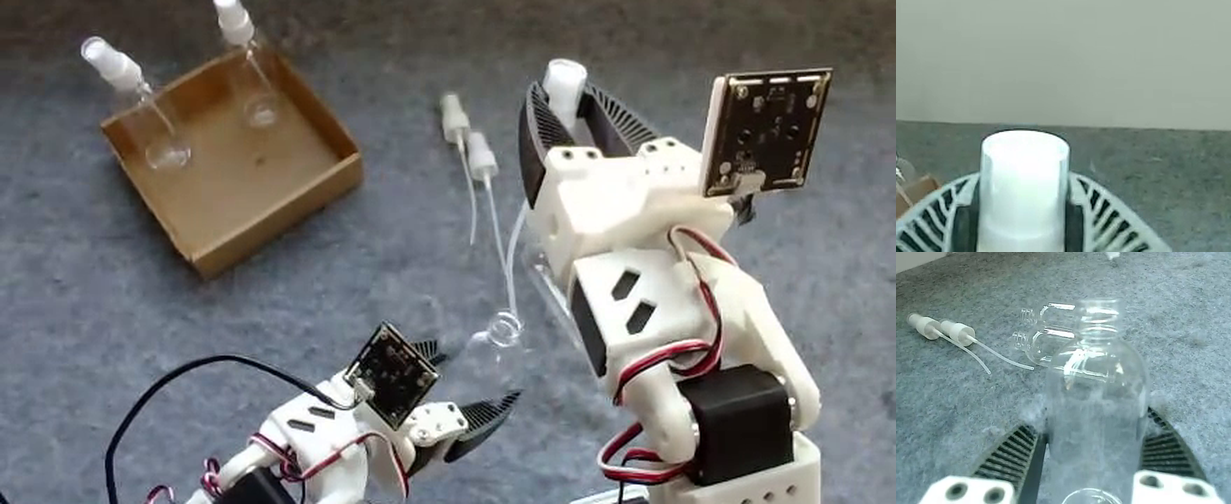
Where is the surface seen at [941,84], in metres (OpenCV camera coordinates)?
(-0.132, -0.045, 0.580)

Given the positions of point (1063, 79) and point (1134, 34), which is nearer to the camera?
point (1134, 34)

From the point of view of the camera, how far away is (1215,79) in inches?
19.40

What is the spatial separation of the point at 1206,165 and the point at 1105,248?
407 mm

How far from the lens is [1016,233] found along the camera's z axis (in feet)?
0.393

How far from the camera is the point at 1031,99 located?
1.846 ft

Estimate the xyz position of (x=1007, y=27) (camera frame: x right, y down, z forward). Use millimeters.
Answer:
(-54, -94, 512)

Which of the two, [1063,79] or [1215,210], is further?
[1063,79]

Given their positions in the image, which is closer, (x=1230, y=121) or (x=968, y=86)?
(x=1230, y=121)

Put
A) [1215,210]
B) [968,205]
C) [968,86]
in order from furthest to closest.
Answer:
[968,86], [1215,210], [968,205]

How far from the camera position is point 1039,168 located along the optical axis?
119mm

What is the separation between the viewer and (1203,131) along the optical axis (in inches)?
20.86

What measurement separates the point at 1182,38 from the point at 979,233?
384mm

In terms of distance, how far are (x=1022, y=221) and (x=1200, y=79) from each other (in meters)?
0.405

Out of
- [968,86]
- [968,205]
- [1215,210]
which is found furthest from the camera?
[968,86]

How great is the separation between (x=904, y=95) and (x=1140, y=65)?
0.891 feet

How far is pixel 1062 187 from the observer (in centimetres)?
12.3

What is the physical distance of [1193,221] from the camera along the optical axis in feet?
1.470

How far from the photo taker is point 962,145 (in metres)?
0.573

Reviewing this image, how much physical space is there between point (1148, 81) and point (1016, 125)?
6.19 inches

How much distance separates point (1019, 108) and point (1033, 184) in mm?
458

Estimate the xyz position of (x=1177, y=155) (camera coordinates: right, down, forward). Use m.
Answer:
(0.106, 0.027, 0.509)

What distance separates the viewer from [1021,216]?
0.391 feet
